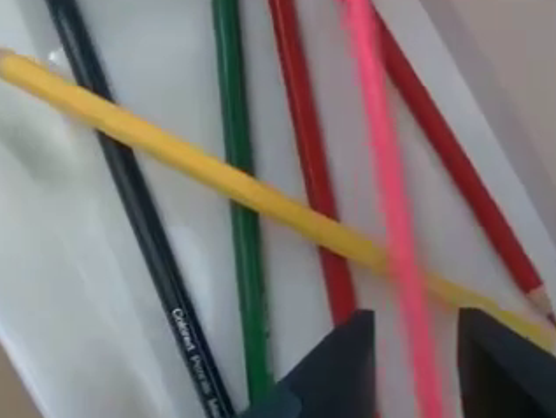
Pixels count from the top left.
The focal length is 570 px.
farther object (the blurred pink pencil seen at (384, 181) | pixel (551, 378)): blurred pink pencil seen at (384, 181)
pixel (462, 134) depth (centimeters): 17
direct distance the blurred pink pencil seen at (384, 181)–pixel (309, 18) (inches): 2
